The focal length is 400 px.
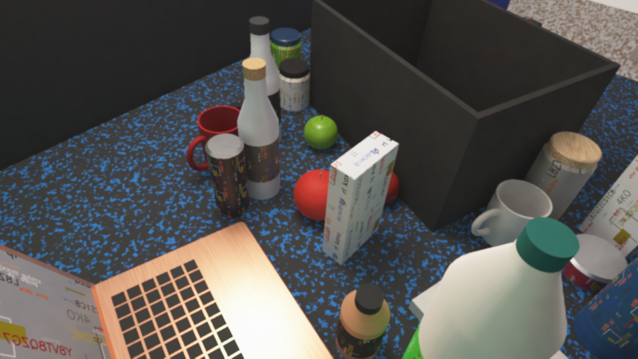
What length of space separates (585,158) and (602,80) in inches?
5.11

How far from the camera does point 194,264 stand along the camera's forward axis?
0.554 meters

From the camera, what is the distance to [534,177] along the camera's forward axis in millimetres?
617

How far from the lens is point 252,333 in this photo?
1.610 feet

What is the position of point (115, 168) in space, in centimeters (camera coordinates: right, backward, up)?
(-35.5, -69.6, 1.9)

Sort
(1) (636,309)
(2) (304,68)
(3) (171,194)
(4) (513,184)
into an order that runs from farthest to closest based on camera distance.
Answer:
(2) (304,68)
(3) (171,194)
(4) (513,184)
(1) (636,309)

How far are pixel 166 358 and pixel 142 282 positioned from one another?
11.2 centimetres

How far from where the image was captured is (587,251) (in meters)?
0.577

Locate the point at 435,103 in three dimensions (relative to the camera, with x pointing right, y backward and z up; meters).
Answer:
(0.155, -0.531, 0.100)

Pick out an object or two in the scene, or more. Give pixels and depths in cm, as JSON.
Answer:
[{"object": "bottle", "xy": [259, 133], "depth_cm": 56.5}, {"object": "can", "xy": [594, 263], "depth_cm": 56.3}, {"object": "jar", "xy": [564, 168], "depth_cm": 57.2}]

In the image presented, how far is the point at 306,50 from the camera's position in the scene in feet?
3.402

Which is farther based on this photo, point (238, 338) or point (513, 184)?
point (513, 184)

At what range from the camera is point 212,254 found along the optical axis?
569 millimetres

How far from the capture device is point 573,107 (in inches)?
23.75

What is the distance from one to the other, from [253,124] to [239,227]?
0.158 meters

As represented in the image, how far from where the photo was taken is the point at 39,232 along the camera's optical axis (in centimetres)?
59.5

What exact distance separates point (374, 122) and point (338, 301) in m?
0.299

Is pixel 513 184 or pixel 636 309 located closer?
pixel 636 309
